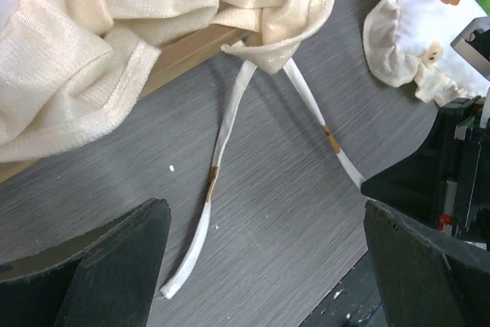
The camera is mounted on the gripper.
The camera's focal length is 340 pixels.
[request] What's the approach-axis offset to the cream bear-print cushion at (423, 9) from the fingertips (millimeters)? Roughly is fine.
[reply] 293 millimeters.
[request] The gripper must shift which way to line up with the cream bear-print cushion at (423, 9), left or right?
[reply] Right.
